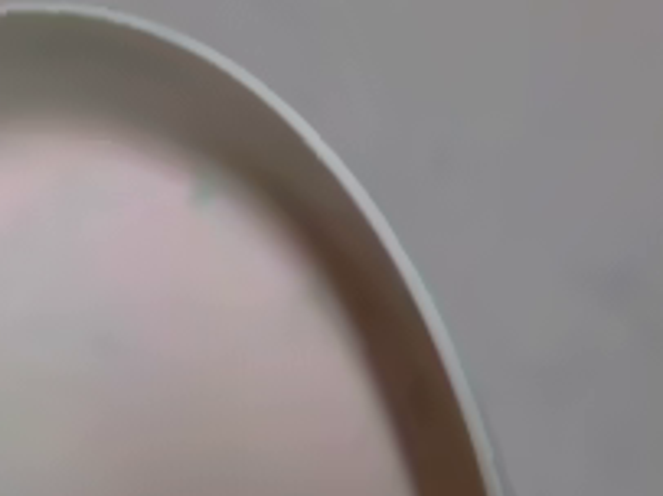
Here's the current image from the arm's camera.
Distance of the surface at x=47, y=448 from the lens? Answer in a sentence.
=> The camera is 0.146 meters from the surface at x=47, y=448.
Out of the surface at x=135, y=376 and the surface at x=556, y=8, which is closer in? Answer in a sentence.
=> It's the surface at x=135, y=376.
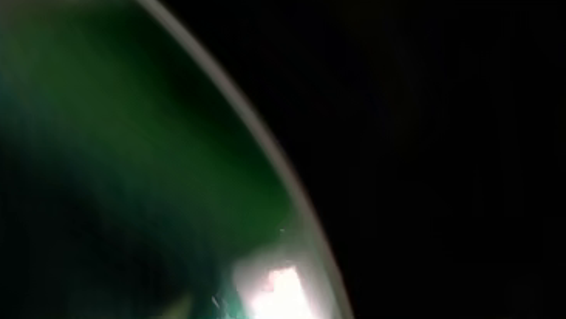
Distance of the surface at x=112, y=93 from the lens? Answer in a sentence.
=> The camera is 0.110 meters from the surface at x=112, y=93.
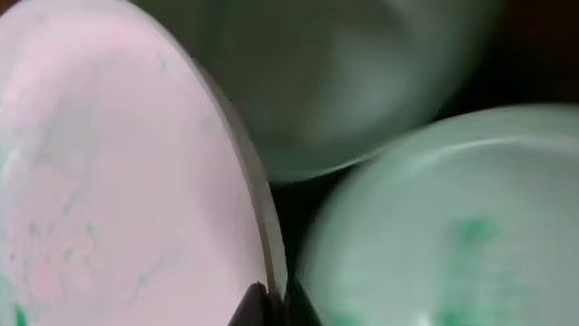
Distance of the surface at x=330, y=186 from the lens? Answer in a sentence.
=> The camera is 0.205 meters from the surface at x=330, y=186.
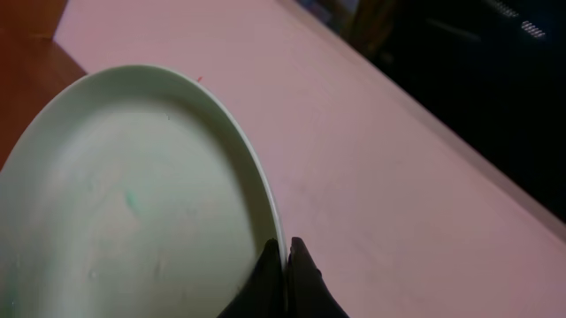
Distance of the surface at x=153, y=179 from the lens? Answer in a sentence.
=> The camera is 0.118 meters from the surface at x=153, y=179.
